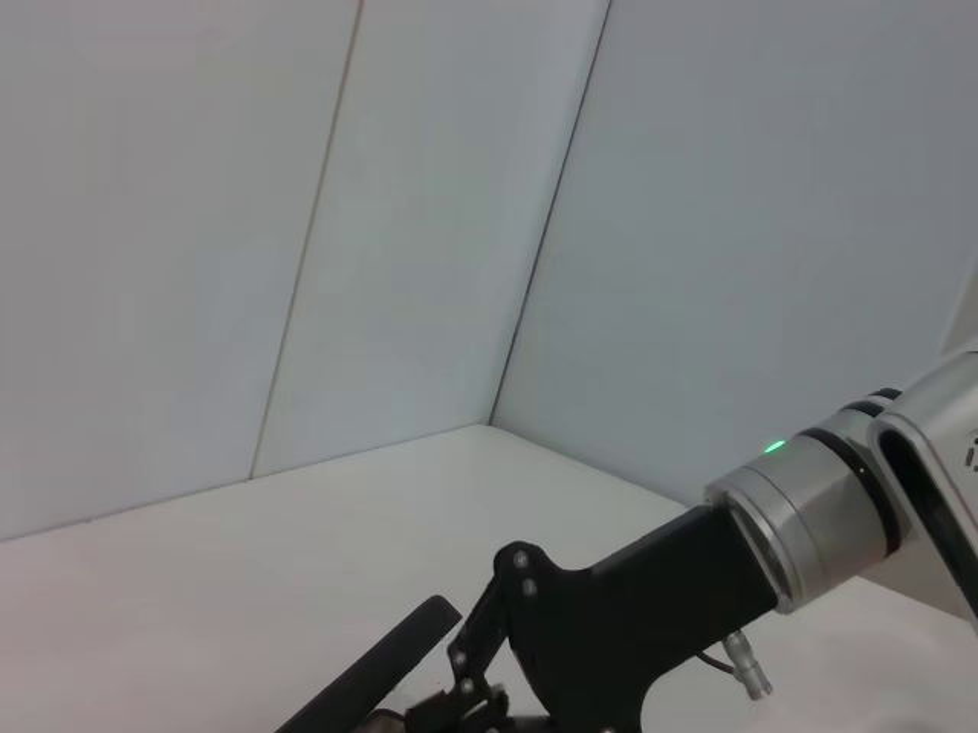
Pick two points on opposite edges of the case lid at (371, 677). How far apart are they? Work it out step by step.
Physical size ≈ 1.6 cm
Endpoints: (356, 660), (386, 694)
Size in pixels = √((386 - 356)² + (694 - 660)²) = 45 px
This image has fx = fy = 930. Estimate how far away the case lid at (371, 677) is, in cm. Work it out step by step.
Distance = focal length · physical size / size in pixels = 930 · 1.6 / 45 = 33.1 cm
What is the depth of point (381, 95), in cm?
65.3
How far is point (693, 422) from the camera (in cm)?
92.0
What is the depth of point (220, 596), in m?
0.52
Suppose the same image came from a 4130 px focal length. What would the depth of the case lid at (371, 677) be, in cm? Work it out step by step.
Distance = focal length · physical size / size in pixels = 4130 · 1.6 / 45 = 146.8 cm
